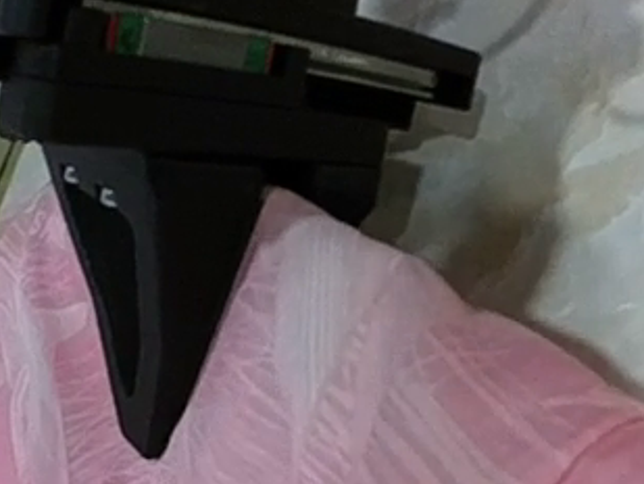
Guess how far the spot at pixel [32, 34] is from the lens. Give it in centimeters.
approximately 9.2 cm

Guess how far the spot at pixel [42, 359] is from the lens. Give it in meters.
approximately 0.186 m

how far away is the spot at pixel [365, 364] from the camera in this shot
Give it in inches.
approximately 4.1 in

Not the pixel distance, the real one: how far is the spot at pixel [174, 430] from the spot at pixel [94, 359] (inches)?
approximately 1.7 in

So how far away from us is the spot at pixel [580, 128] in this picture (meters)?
approximately 0.158 m

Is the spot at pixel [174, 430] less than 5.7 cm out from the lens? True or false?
false

